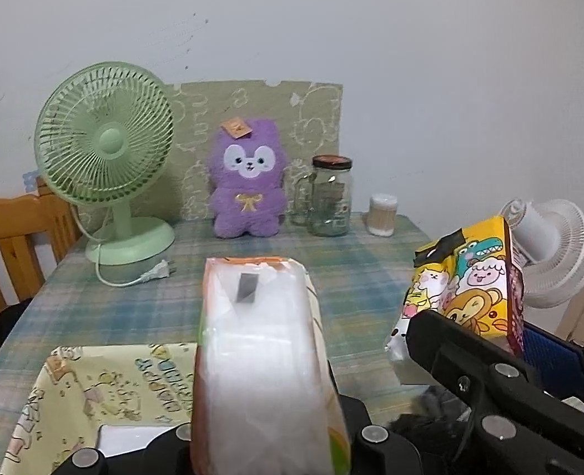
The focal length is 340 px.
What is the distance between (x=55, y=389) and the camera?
183mm

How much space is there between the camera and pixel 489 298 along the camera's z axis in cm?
10.1

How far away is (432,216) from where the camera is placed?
806 mm

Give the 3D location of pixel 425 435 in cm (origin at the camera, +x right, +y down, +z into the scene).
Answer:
(10.2, 14.3, 20.9)

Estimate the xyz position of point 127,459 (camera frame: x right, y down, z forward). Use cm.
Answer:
(-3.9, 5.2, 6.2)

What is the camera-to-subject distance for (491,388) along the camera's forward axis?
2.51 inches

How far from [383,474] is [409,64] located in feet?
2.518

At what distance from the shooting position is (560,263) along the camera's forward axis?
2.041 ft

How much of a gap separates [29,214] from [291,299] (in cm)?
76.1

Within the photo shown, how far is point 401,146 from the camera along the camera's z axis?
2.369ft

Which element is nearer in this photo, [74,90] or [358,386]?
[358,386]

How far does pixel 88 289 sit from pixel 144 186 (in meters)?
0.181

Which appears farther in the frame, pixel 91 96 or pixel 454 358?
pixel 91 96

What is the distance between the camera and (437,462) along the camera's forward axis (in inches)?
2.41

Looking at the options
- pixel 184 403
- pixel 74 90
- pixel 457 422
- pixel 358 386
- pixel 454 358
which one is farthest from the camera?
pixel 74 90

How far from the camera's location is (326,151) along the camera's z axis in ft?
2.298

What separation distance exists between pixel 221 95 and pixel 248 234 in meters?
0.278

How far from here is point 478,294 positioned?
10.7 centimetres

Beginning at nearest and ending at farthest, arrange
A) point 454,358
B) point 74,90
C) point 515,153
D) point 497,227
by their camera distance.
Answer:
point 454,358
point 497,227
point 74,90
point 515,153

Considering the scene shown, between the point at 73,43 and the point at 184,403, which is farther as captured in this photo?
the point at 73,43

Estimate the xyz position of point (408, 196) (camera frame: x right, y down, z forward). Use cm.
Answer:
(27.4, -10.1, 77.3)

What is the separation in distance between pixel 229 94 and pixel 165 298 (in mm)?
406

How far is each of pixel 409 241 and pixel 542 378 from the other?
56.9 cm
